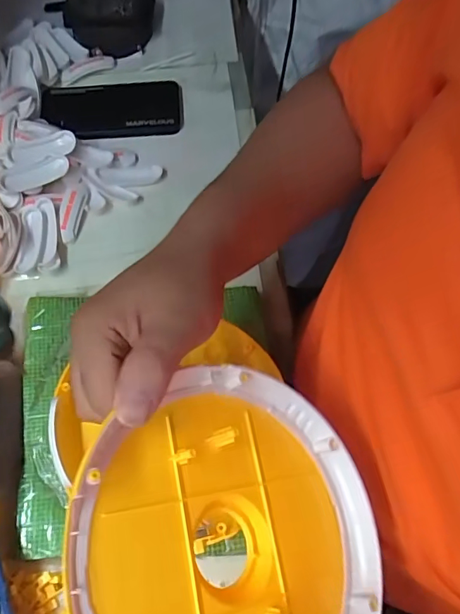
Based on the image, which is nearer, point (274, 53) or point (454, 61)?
point (454, 61)

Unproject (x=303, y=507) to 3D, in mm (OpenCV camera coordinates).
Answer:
(41, 118, 273)

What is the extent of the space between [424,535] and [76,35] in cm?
63.2

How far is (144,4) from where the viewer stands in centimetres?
60.5

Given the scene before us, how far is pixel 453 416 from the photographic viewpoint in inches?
10.03

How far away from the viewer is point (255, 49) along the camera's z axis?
751 millimetres

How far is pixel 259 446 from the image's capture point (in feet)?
0.884

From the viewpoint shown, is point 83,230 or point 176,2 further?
point 176,2

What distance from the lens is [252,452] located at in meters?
0.264

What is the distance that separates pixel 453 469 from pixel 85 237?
375mm

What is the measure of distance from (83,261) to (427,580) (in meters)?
0.385

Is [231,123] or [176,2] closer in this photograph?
[231,123]

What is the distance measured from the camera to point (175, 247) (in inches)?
10.59

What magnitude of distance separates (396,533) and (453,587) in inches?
1.57

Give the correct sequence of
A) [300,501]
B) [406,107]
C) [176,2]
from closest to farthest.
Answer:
[300,501], [406,107], [176,2]

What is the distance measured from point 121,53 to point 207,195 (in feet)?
1.280

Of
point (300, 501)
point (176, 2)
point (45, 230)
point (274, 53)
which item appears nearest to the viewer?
point (300, 501)

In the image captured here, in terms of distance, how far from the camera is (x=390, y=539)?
0.321 m

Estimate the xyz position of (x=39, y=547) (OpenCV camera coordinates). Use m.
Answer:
(-0.146, 0.185, 0.326)

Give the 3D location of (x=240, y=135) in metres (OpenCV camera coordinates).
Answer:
(0.006, -0.192, 0.561)

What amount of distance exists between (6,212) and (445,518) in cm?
43.6

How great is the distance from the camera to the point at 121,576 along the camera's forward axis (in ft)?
0.623

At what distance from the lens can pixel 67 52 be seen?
22.88 inches
